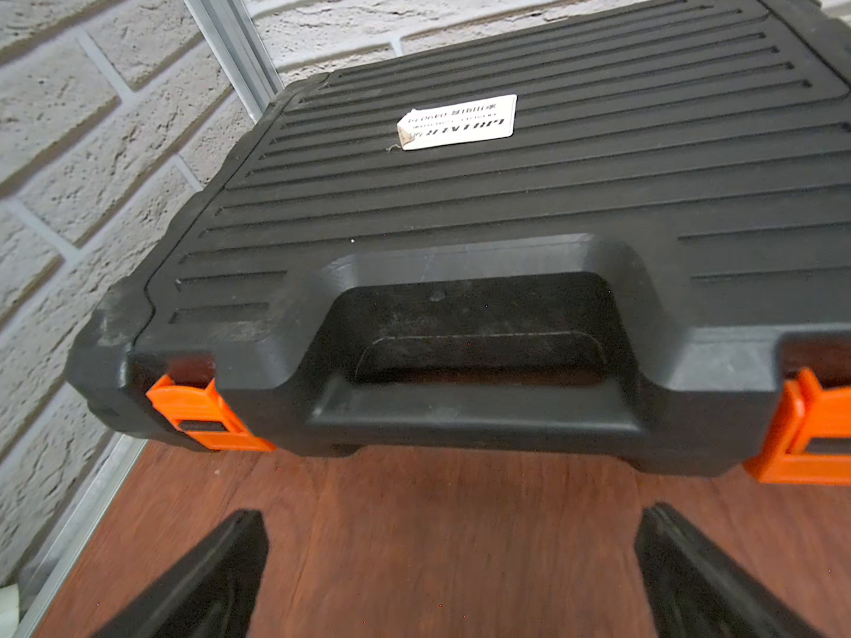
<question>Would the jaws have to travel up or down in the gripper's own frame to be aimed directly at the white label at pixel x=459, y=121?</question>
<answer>up</answer>
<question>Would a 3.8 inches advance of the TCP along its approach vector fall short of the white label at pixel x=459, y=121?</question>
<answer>yep</answer>
